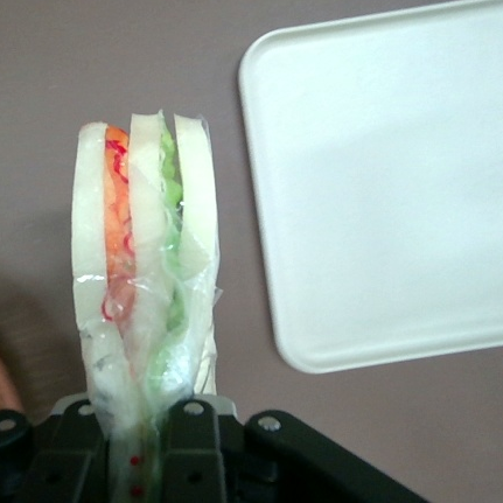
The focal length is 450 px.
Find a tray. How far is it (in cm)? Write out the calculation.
Position in the image: (406, 176)
Opposite edges: (394, 12), (443, 354)
Apparent span = √((443 - 394)² + (354 - 12)²) = 345 px
Actual span ≈ 27.0 cm
Distance = focal length · actual span / apparent span = 450 · 27.0 / 345 = 35.2 cm
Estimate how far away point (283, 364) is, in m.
0.369
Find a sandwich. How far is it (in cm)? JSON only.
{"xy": [144, 252], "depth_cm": 14.3}
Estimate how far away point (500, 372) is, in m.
0.367
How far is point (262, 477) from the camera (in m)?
0.105
